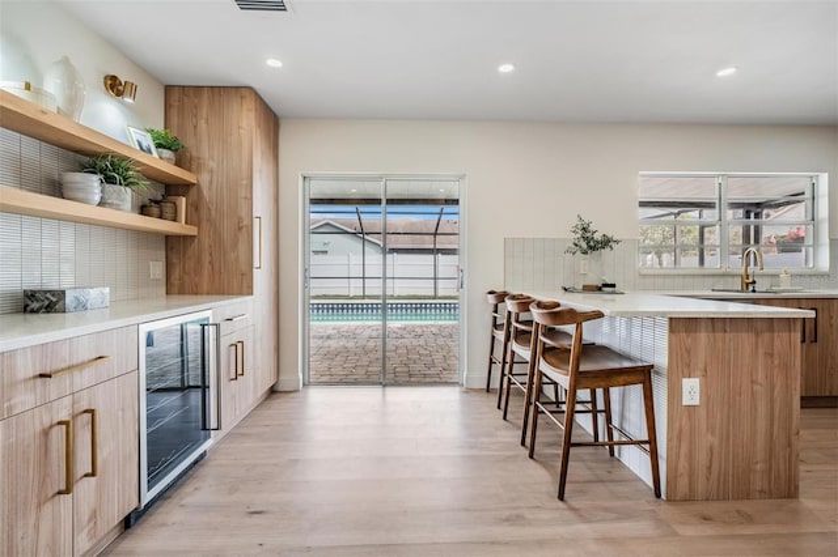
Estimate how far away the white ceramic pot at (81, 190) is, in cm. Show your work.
Edge pixels: (60, 188), (101, 188)
True size ≈ 21.2 cm
Size in the image = 101 − 60 = 41 px
Focal length ≈ 390 px
Distance = focal length × true size / size in the image = 390 × 21.2 / 41 = 201.7 cm
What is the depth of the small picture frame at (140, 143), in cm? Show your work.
Edge pixels: (126, 127), (158, 156)
True size ≈ 28.4 cm
Size in the image = √((158 − 126)² + (156 − 127)²) = 43 px
Distance = focal length × true size / size in the image = 390 × 28.4 / 43 = 257.6 cm
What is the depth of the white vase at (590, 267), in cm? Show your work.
Edge pixels: (590, 252), (590, 285)
True size ≈ 31.7 cm
Size in the image = 285 − 252 = 33 px
Distance = focal length × true size / size in the image = 390 × 31.7 / 33 = 374.6 cm
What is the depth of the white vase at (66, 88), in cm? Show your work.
Edge pixels: (48, 67), (80, 121)
True size ≈ 31.1 cm
Size in the image = √((80 − 48)² + (121 − 67)²) = 63 px
Distance = focal length × true size / size in the image = 390 × 31.1 / 63 = 192.5 cm
